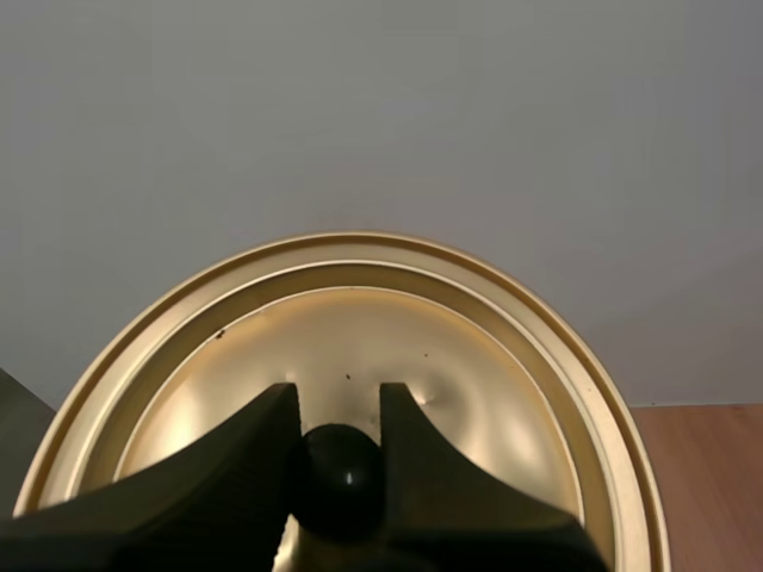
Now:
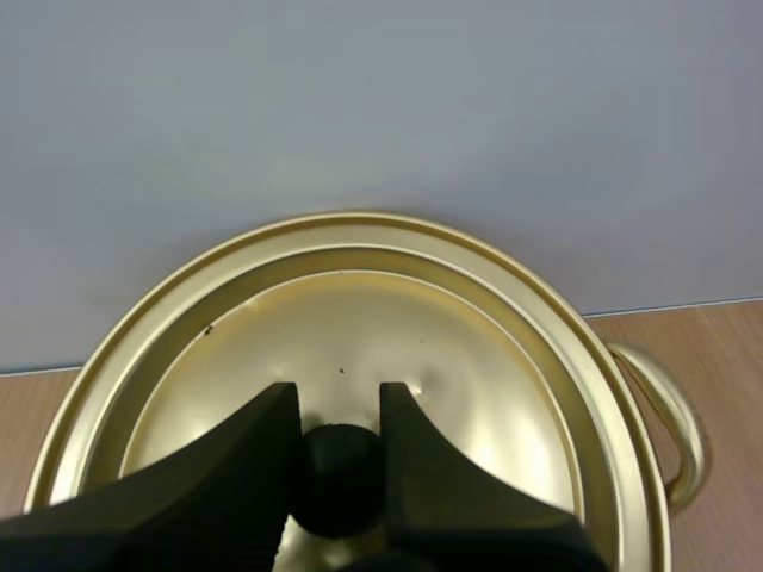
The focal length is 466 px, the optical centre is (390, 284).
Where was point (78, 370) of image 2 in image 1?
hidden
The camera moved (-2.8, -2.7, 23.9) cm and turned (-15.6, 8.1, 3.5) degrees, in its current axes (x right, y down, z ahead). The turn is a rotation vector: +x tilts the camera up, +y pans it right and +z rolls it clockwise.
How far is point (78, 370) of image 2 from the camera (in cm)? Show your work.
In image 1: hidden, so can't triangulate
Depth ~ 23.9 cm
